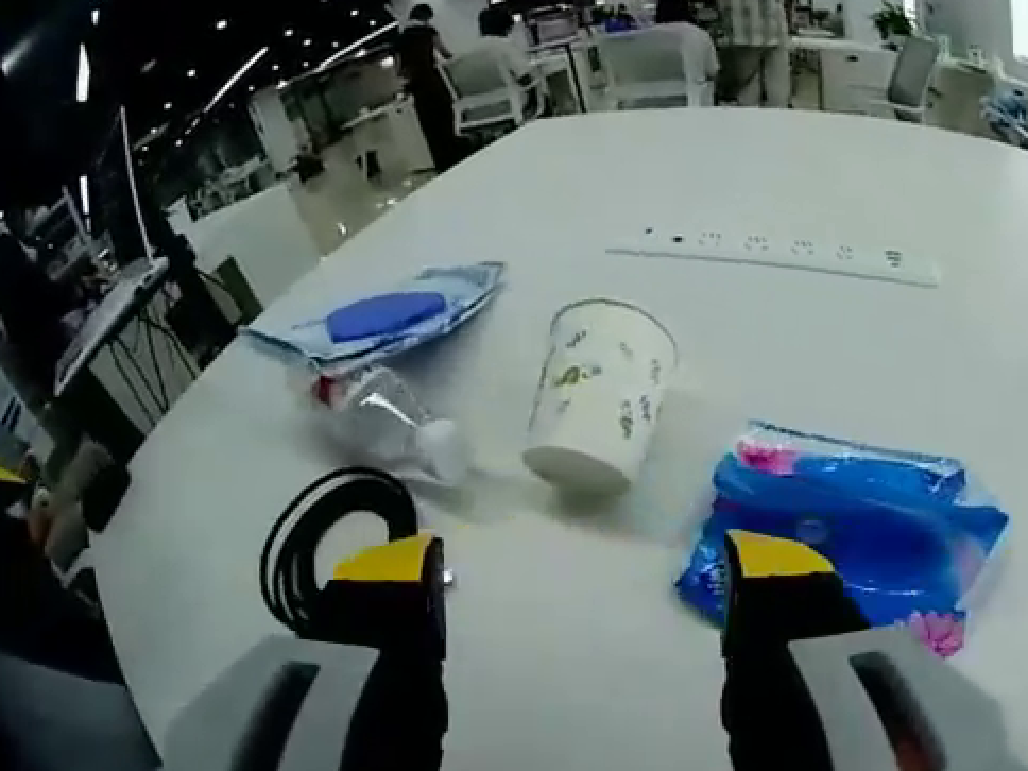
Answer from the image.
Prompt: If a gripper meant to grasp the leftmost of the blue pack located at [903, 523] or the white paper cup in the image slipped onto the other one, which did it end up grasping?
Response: The blue pack.

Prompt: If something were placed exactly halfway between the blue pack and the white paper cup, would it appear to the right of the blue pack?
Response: No.

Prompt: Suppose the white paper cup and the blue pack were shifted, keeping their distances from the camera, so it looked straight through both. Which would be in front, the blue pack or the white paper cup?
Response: The blue pack.

